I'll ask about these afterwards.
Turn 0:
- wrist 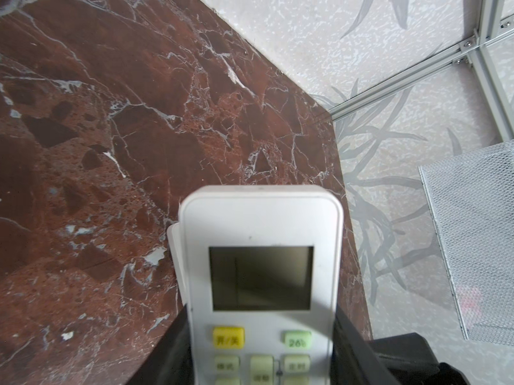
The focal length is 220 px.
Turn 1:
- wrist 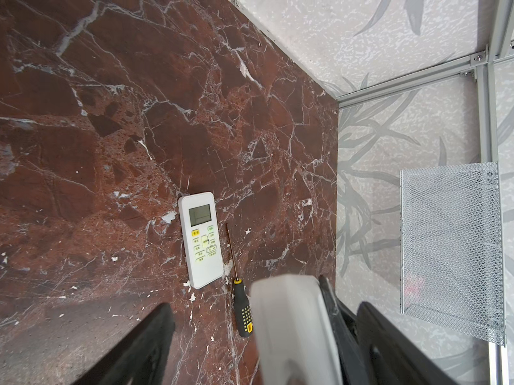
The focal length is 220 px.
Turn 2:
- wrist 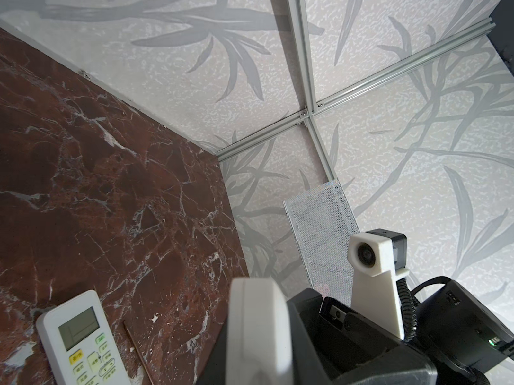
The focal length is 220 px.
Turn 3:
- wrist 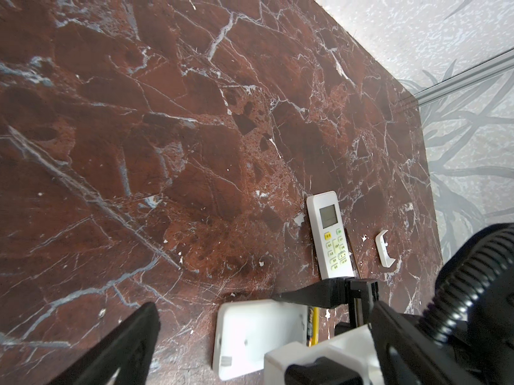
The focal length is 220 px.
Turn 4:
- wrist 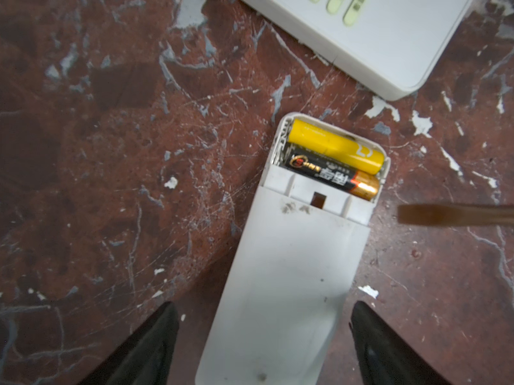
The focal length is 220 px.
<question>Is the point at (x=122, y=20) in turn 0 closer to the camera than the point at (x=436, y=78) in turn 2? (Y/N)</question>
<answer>Y.</answer>
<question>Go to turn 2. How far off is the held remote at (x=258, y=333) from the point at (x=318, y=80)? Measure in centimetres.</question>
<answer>Around 71.8 centimetres.</answer>
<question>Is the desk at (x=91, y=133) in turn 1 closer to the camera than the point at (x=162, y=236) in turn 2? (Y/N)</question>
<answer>Y.</answer>
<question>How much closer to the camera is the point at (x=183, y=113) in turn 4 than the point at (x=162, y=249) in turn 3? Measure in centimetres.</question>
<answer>7.5 centimetres.</answer>
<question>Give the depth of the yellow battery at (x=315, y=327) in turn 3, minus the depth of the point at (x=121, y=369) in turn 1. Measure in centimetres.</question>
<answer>17.9 centimetres.</answer>
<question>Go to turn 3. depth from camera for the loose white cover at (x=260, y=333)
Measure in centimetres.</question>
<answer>Around 20.0 centimetres.</answer>
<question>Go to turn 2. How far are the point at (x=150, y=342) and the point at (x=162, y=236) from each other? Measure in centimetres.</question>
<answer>Around 16.4 centimetres.</answer>
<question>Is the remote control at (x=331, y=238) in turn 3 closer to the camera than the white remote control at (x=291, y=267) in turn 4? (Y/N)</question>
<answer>N.</answer>
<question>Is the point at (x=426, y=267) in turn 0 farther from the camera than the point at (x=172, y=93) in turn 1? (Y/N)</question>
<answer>Y.</answer>
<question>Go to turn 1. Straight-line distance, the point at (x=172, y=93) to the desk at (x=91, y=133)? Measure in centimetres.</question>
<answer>Around 11.7 centimetres.</answer>
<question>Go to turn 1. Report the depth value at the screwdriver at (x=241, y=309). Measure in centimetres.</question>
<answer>Around 38.4 centimetres.</answer>
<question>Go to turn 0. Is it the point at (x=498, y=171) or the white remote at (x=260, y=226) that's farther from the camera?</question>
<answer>The point at (x=498, y=171).</answer>
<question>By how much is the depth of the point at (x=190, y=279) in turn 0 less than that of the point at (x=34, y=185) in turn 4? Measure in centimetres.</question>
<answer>3.6 centimetres.</answer>
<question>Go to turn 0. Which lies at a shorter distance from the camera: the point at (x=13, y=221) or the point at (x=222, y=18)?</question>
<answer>The point at (x=13, y=221).</answer>
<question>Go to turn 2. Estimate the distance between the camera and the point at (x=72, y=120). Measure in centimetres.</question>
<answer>Around 33.6 centimetres.</answer>
